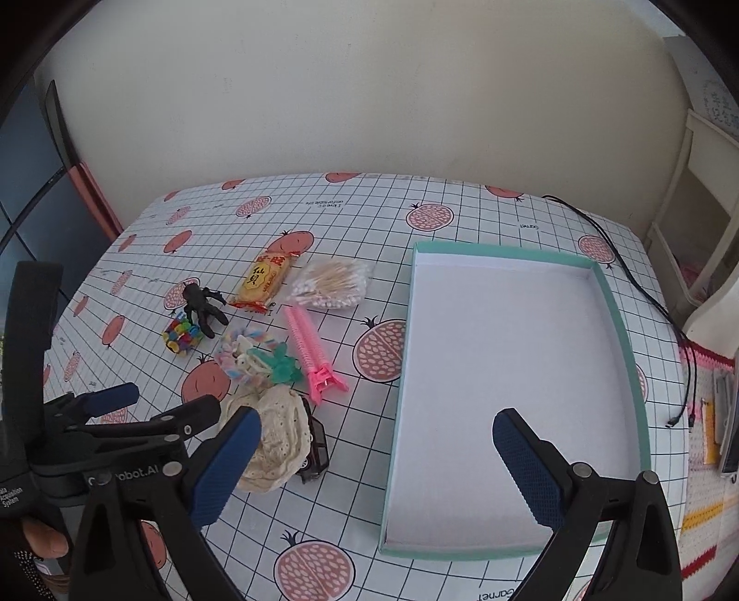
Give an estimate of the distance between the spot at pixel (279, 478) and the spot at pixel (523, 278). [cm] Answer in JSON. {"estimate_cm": 30.4}
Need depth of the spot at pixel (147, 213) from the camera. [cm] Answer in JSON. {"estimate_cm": 59.7}
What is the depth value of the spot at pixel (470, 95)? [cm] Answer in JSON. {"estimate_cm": 34.0}
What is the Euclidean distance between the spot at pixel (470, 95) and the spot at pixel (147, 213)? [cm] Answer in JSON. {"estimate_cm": 88.0}
